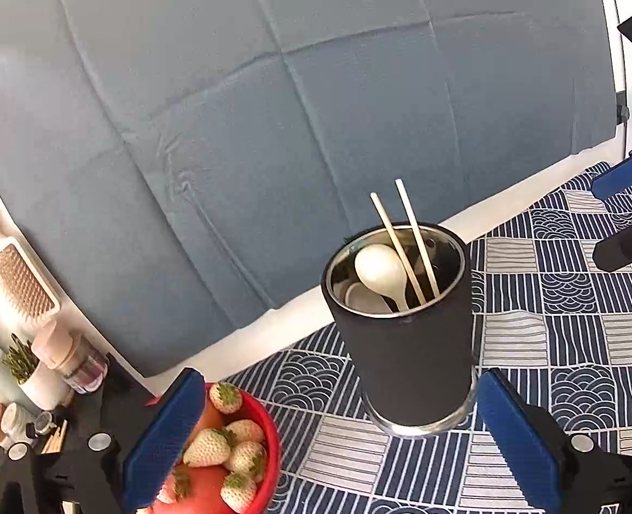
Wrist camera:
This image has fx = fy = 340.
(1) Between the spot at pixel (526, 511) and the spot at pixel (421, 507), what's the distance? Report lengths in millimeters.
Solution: ~91 millimetres
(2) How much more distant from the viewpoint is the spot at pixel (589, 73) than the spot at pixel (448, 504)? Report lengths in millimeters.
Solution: ~254 millimetres
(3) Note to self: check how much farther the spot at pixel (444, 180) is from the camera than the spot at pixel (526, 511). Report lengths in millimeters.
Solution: ~296 millimetres
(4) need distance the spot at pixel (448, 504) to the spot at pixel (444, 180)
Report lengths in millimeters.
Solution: ~419 millimetres
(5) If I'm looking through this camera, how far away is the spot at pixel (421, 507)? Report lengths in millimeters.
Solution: ~212 millimetres
